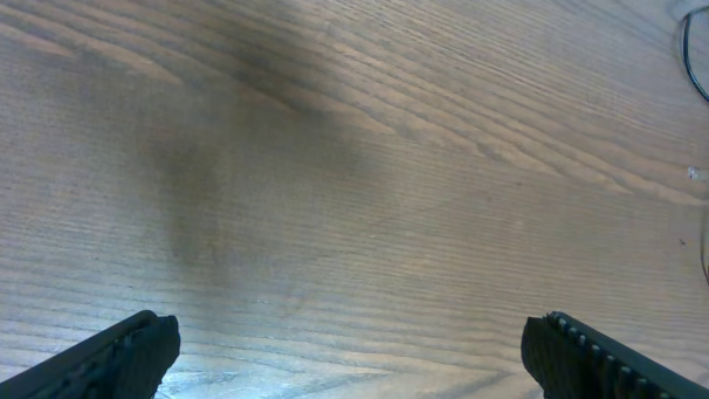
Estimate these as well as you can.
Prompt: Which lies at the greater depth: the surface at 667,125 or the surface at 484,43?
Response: surface at 667,125

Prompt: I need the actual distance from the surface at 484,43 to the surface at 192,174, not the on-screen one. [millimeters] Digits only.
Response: 287

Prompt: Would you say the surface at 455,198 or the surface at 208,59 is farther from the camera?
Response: surface at 455,198

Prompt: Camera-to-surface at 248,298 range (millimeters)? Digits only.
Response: 249

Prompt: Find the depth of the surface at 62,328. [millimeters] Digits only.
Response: 211

